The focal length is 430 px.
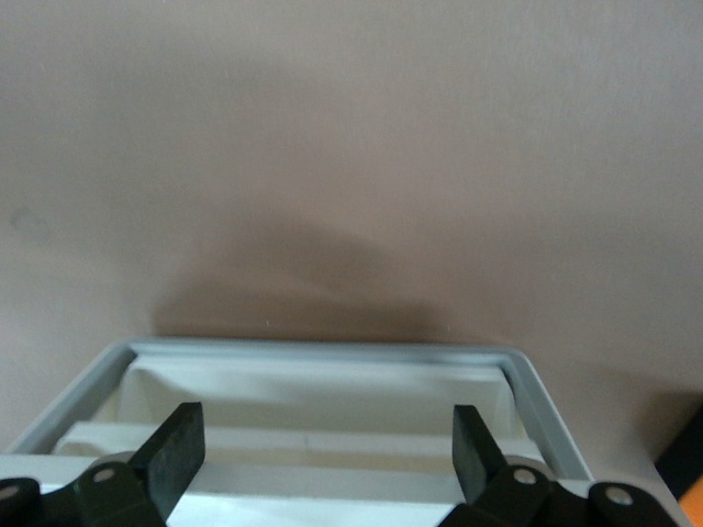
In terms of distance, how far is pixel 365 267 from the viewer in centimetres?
27.4

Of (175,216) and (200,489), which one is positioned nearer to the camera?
(200,489)

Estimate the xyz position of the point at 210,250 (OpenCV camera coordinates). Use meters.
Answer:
(-0.095, -0.011, 0.279)

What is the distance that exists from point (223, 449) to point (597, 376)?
9.74 inches

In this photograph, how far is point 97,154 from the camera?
25.8 centimetres

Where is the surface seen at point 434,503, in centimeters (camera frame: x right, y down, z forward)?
(2.9, 8.6, 15.4)

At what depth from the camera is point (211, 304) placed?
0.971 feet

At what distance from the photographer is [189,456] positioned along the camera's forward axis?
13.8 cm

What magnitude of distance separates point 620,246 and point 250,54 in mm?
239

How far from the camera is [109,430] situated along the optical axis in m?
0.23

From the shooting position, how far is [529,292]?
0.888ft

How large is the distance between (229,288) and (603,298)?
24.4 cm

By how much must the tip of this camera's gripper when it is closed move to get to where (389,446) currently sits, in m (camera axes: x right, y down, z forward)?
(0.028, 0.028, 0.051)

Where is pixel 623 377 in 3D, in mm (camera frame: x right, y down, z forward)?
(185, 75, 291)

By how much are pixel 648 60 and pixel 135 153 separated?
28.6 centimetres

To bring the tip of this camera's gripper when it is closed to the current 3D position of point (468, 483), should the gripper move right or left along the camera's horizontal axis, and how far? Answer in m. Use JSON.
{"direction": "right", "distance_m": 0.045}

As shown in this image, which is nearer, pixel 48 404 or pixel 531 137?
pixel 531 137

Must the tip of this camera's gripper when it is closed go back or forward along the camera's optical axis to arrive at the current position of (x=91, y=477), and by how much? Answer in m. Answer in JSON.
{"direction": "back", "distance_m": 0.062}

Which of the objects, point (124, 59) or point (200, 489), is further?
point (124, 59)

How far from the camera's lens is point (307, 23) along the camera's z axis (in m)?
0.22

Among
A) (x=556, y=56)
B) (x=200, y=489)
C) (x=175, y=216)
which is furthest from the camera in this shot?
(x=175, y=216)

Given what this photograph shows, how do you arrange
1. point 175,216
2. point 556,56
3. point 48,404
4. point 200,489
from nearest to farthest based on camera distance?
1. point 200,489
2. point 556,56
3. point 175,216
4. point 48,404

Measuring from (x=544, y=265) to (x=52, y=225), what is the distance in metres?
0.32

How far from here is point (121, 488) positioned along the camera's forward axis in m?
0.10

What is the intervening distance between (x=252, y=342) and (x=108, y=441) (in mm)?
106

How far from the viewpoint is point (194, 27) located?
224mm

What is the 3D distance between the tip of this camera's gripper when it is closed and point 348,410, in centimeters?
13.6
